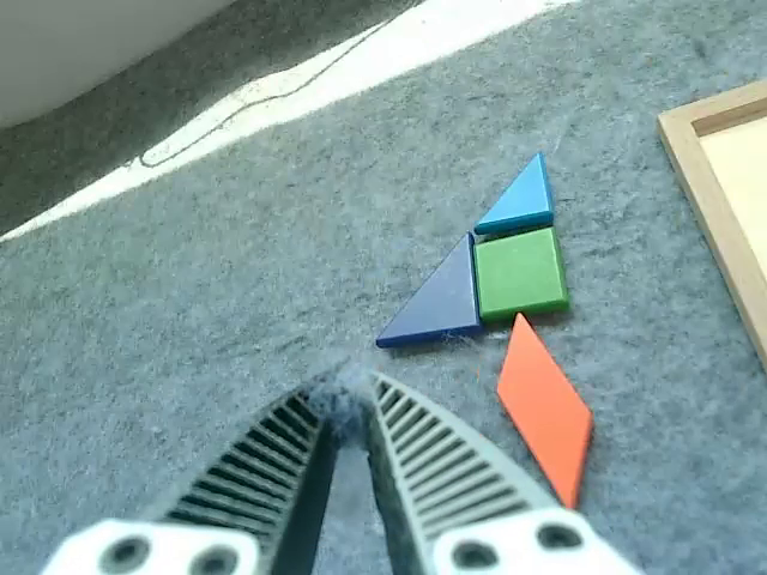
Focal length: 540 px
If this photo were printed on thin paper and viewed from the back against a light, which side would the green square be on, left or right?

left

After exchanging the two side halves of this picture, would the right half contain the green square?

no

